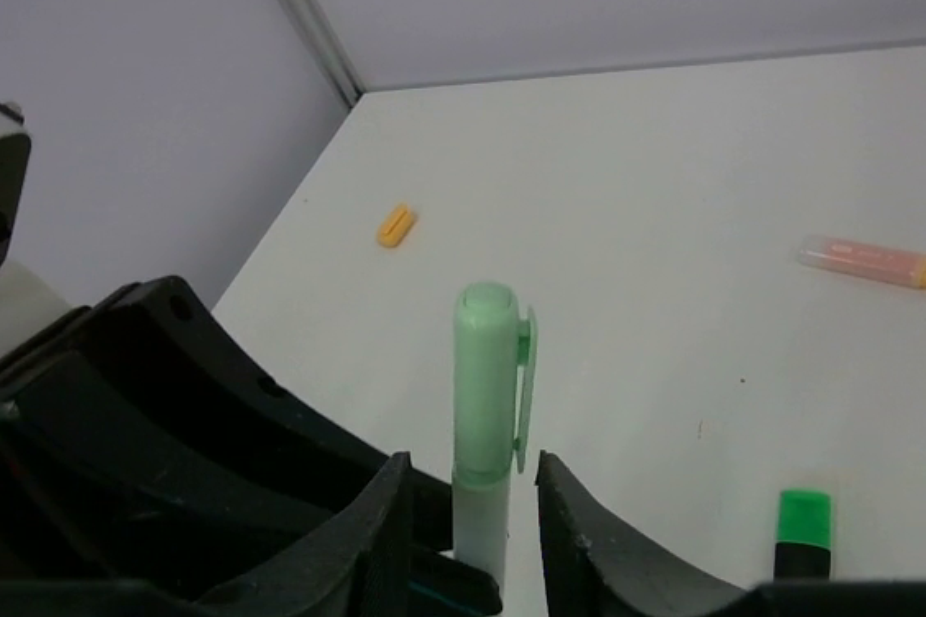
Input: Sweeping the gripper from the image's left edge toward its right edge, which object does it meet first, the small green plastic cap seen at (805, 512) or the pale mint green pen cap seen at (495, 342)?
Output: the pale mint green pen cap
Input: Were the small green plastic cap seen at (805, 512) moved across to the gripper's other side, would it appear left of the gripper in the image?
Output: yes
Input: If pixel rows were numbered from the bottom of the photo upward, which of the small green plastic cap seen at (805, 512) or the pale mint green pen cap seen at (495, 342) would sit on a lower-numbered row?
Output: the small green plastic cap
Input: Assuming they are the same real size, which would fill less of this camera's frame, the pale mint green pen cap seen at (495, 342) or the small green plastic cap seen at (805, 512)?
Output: the small green plastic cap
